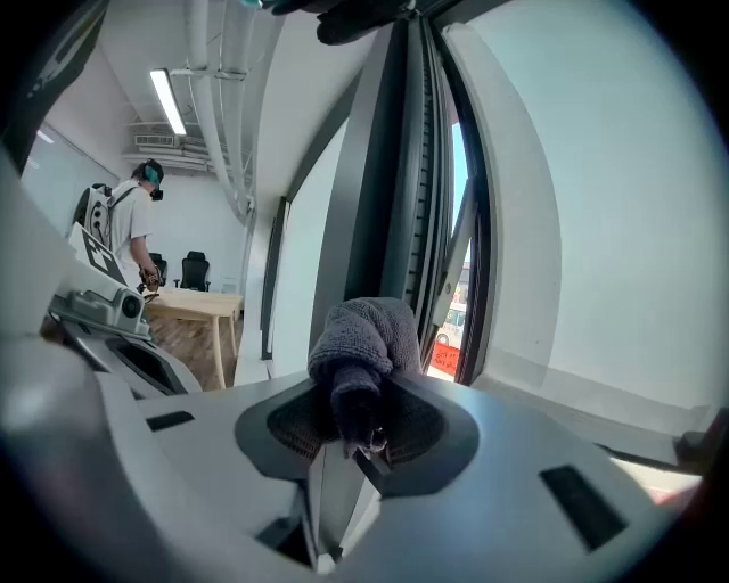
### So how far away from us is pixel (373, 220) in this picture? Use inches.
5.4 in

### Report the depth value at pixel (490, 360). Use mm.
212 mm

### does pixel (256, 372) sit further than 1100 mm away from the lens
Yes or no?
yes

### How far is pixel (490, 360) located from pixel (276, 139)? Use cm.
128.5 cm

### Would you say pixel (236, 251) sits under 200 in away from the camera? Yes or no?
yes

